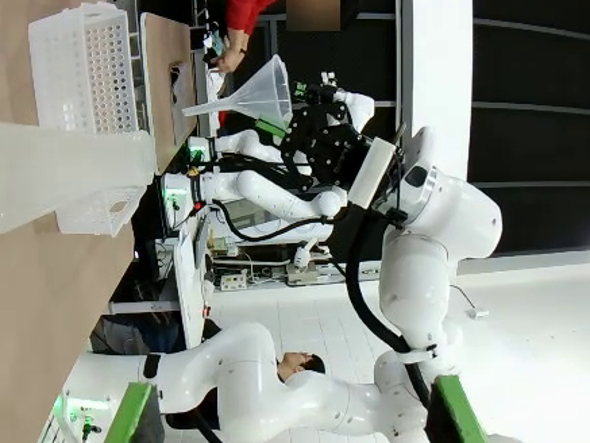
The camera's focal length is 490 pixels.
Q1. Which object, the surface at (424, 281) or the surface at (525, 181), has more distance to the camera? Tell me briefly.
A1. Probably the surface at (525, 181).

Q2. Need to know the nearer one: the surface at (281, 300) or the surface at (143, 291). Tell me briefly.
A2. That would be the surface at (143, 291).

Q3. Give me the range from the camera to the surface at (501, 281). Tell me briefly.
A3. 4.77 m from the camera.

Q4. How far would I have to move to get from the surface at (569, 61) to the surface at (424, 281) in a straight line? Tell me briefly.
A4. Looks like 4.86 m.

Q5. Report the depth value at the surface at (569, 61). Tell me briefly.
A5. Depth: 4.29 m.

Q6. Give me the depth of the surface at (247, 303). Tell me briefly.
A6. 4.87 m from the camera.

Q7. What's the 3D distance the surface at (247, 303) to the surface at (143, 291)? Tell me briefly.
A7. Just about 2.45 m.

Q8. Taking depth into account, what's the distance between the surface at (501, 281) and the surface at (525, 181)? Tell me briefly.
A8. approx 1.10 m

